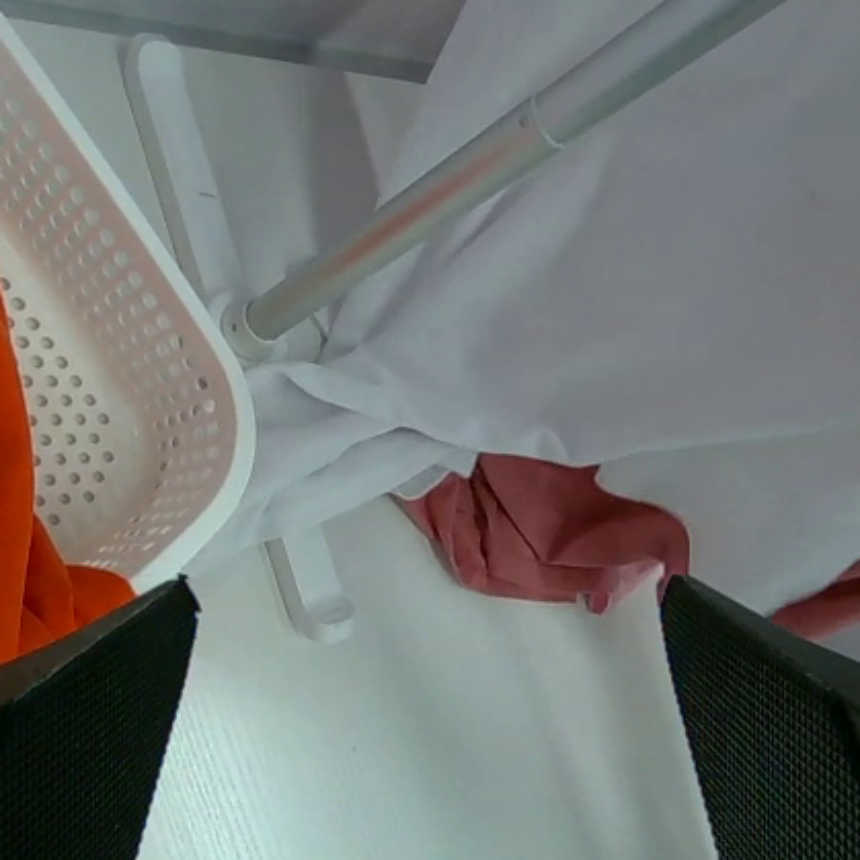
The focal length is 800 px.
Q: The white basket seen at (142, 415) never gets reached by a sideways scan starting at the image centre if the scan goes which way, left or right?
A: right
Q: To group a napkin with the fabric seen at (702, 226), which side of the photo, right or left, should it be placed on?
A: right
